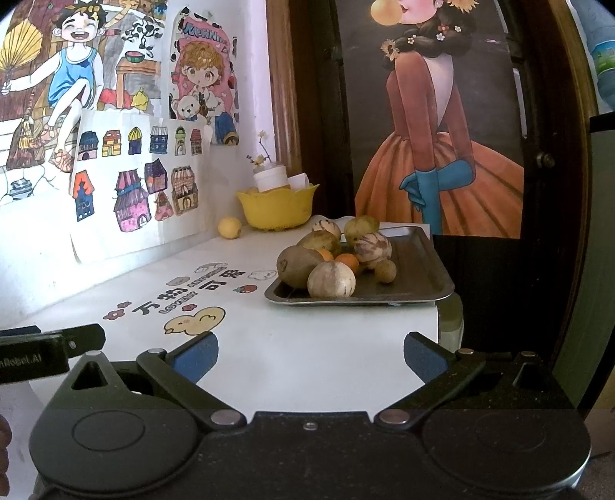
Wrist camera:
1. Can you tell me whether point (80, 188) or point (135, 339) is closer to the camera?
Point (135, 339)
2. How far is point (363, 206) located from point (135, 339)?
~86.7 cm
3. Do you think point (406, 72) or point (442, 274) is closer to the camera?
Point (442, 274)
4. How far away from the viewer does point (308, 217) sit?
~71.8 cm
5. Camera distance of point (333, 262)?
~30.0 cm
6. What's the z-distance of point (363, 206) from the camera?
~98.4 cm
